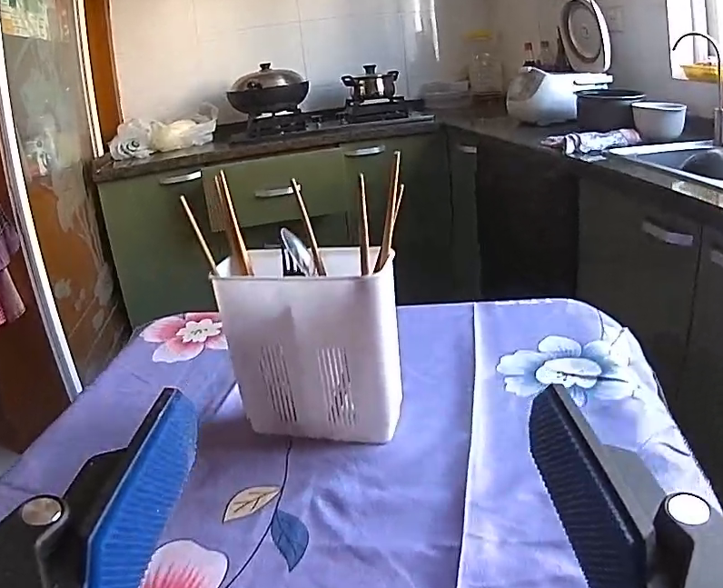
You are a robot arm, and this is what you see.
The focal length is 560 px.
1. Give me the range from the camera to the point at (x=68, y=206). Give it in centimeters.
Approximately 158.5 centimeters.
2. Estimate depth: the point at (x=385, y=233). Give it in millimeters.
Approximately 439 millimeters.
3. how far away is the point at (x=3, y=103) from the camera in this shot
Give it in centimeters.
Approximately 111.5 centimeters.
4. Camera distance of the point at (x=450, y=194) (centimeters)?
Approximately 203.0 centimeters.
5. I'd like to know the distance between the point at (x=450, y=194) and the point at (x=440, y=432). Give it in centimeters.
Approximately 164.7 centimeters.
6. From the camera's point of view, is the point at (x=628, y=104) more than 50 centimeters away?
Yes.
